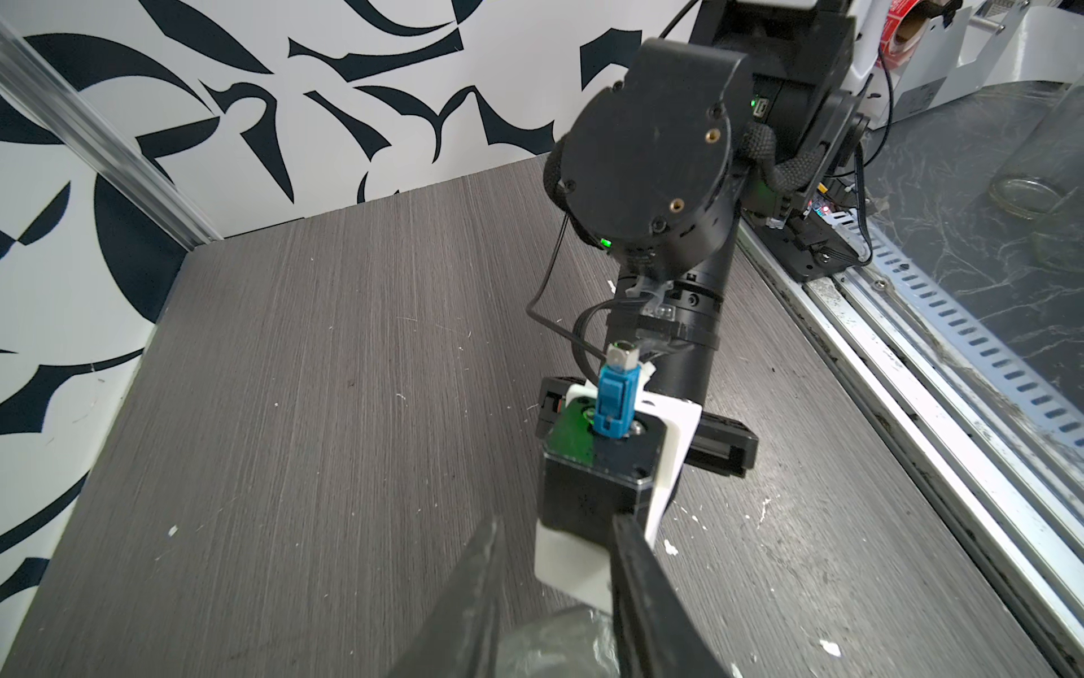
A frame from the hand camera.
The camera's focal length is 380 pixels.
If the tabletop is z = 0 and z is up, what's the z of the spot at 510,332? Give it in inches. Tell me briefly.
It's 0.0 inches up.
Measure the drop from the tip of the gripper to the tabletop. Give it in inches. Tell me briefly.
The tips are 8.5 inches up.
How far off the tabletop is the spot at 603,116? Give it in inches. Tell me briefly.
It's 9.9 inches up.
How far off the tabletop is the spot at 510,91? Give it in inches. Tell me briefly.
It's 2.8 inches up.
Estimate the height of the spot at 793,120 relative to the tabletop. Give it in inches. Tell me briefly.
Its height is 8.9 inches.
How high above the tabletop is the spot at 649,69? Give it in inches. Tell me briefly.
It's 10.3 inches up.
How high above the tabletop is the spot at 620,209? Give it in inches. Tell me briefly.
It's 9.3 inches up.
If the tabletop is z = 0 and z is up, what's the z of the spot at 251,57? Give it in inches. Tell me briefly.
Its height is 6.9 inches.
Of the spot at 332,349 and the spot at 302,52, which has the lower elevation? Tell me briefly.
The spot at 332,349 is lower.
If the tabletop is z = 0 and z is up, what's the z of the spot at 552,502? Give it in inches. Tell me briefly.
It's 8.3 inches up.
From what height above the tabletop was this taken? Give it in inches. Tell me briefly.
The camera is at 12.7 inches.
